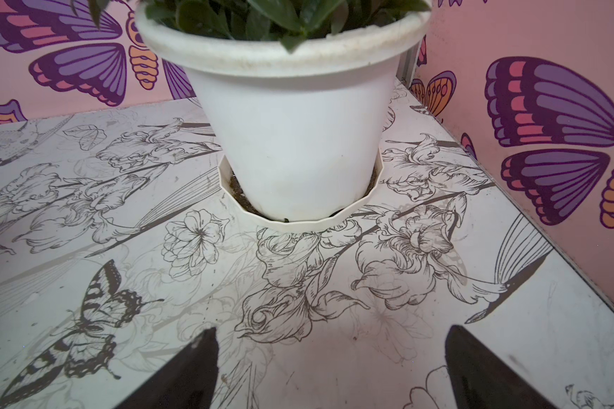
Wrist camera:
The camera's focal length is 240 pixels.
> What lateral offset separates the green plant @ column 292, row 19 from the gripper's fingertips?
Left by 18 mm.
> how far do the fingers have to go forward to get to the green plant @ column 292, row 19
Around 55 mm.
